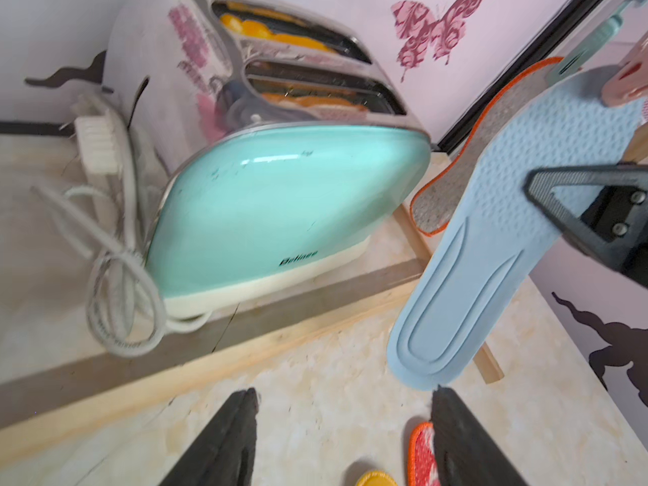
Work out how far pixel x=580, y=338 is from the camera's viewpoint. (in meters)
About 0.676m.
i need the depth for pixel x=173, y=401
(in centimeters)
About 27.2cm.
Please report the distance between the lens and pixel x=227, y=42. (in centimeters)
It's 20.9cm away.
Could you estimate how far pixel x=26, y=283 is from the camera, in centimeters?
I'd say 26.1cm.
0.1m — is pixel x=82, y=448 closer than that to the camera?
No.
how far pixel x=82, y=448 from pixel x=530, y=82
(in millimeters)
Straight line: 379mm.
